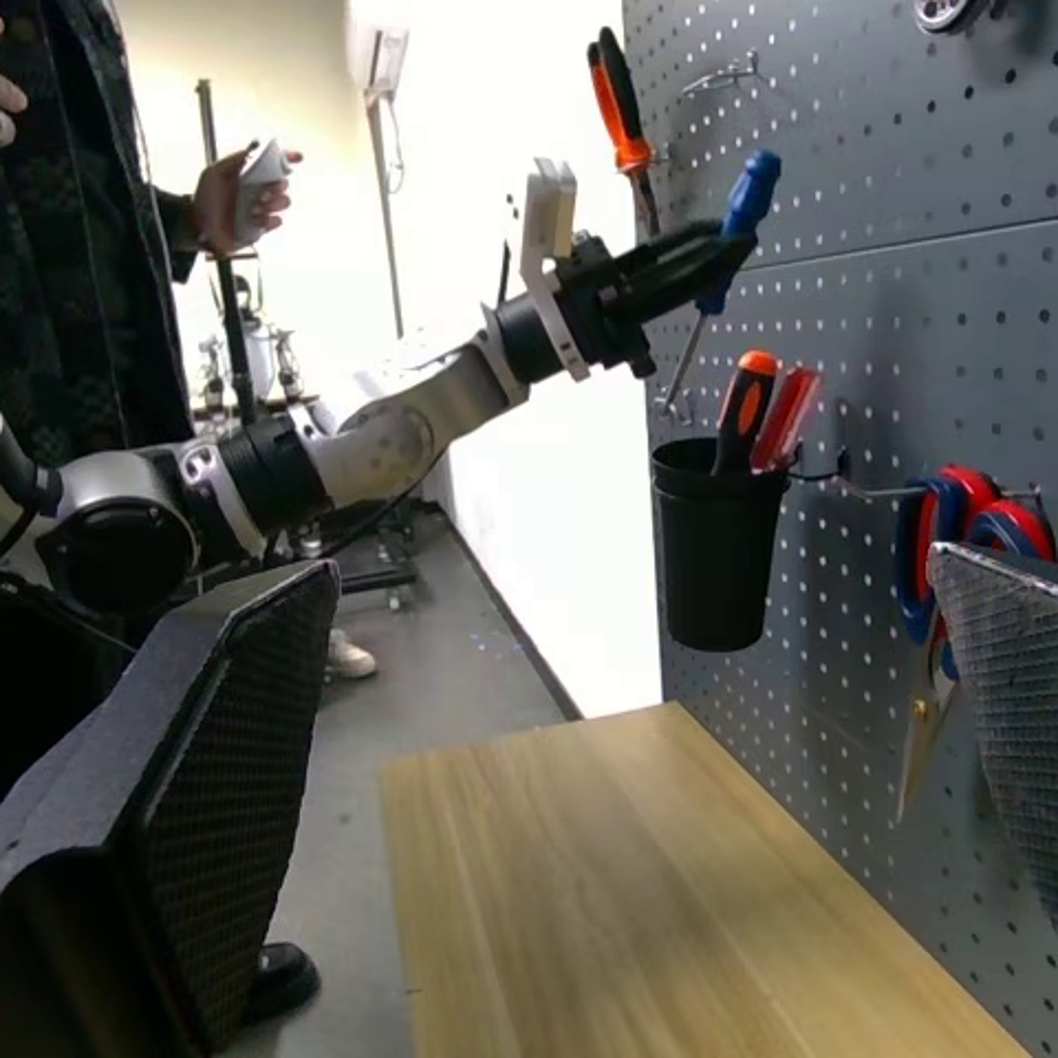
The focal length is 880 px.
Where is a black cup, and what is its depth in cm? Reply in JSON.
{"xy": [728, 538], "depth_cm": 50.5}
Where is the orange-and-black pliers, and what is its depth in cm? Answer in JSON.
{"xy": [609, 71], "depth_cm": 63.7}
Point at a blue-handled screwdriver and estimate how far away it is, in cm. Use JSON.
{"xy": [752, 197], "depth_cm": 42.9}
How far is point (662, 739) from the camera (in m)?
0.763
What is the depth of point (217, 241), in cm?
90.1
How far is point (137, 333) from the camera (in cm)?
81.9
